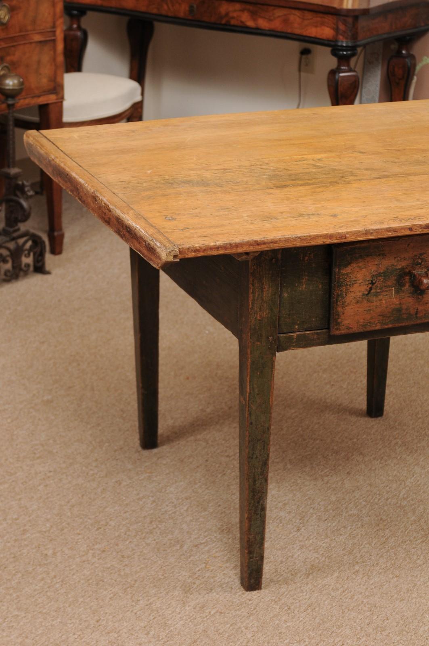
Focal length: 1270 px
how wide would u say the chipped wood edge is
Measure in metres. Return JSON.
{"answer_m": 0.06}
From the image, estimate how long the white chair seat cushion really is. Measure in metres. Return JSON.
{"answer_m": 0.46}
